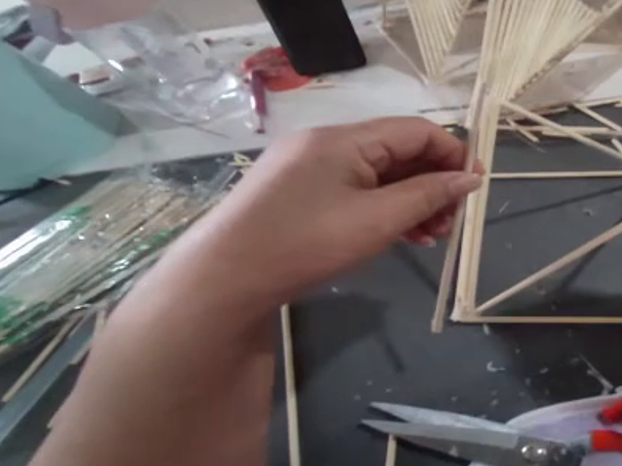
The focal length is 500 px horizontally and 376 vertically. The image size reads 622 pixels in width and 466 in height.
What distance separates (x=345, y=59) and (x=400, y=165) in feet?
1.268

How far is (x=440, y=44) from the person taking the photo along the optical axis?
0.450 metres

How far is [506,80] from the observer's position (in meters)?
0.372

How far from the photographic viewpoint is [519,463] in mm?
262

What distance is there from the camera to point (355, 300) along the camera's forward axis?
386 mm

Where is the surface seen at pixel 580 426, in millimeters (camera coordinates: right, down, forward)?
(142, 144, 256)

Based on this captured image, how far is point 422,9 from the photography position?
445mm

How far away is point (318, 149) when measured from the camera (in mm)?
186

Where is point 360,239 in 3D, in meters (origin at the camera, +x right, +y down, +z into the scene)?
(0.017, 0.003, 0.188)

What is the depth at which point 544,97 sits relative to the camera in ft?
1.387

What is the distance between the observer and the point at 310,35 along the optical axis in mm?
527

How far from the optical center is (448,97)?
17.99 inches

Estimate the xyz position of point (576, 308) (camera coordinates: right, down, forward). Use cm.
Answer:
(16.5, 6.9, 29.9)
